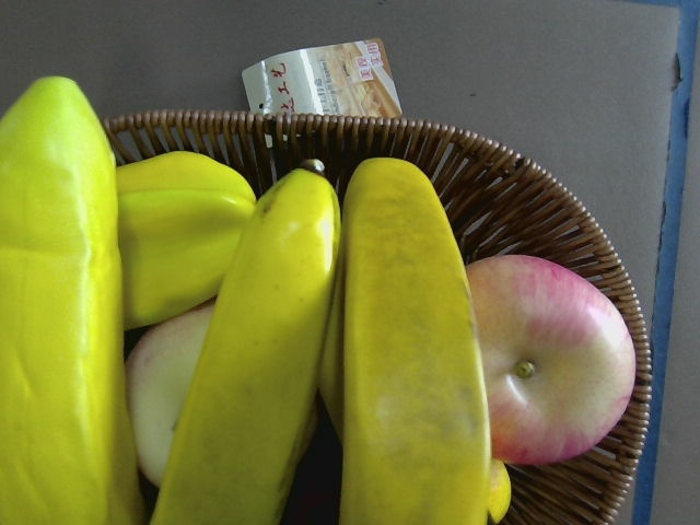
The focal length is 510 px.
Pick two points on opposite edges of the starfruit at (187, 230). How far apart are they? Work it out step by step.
Actual span ≈ 6.3 cm
Edge pixels: (183, 153), (192, 308)
Span in the image = √((192 − 183)² + (308 − 153)²) = 155 px
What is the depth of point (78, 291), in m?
0.149
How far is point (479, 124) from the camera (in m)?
0.256
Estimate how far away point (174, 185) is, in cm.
18.4
